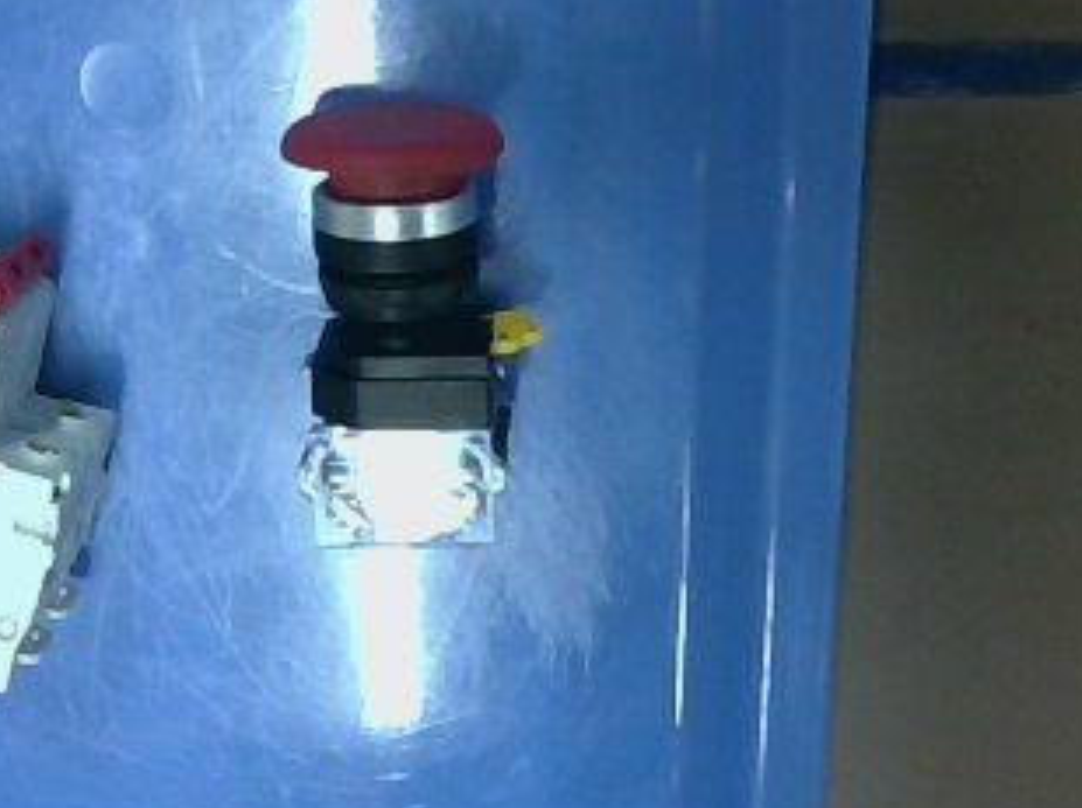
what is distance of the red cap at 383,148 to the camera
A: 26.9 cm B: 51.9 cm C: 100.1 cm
A
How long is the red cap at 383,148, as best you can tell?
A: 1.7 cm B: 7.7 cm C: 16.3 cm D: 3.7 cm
D
